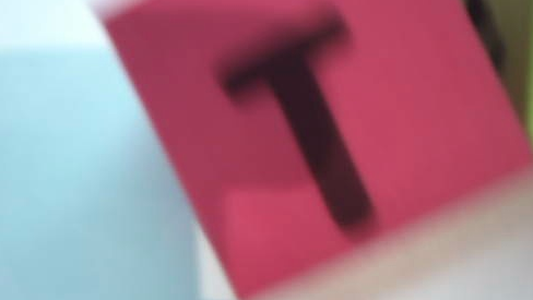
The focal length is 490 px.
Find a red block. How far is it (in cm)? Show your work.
Position in the image: (321, 93)
Edges: (170, 157), (465, 15)
Size in pixels = sqrt((465 - 170)^2 + (157 - 15)^2) = 327 px
Actual size ≈ 4.6 cm
Distance = focal length * actual size / size in pixels = 490 * 4.6 / 327 = 6.9 cm
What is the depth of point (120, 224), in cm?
12.9
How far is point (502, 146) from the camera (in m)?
0.070
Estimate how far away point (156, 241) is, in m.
0.129
